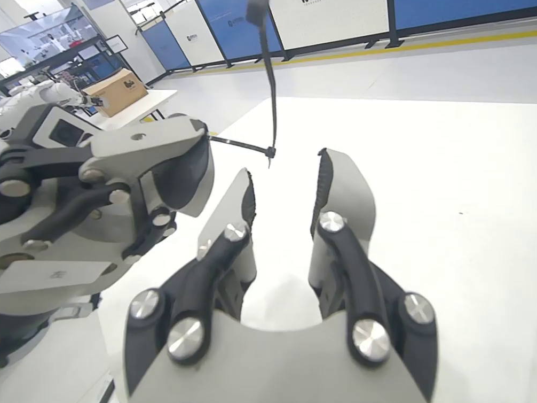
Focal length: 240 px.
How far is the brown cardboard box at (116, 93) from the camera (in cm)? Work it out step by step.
Actual size ~ 20.4 cm
Opposite edges: (107, 78), (125, 107)
Size in the image = sqrt((125 - 107)**2 + (107 - 78)**2) = 34 px
Depth = focal length * actual size / size in the image = 240 * 20.4 / 34 = 144.0 cm
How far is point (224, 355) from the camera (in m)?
0.056
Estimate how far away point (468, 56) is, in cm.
163.2
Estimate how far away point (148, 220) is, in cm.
12.5
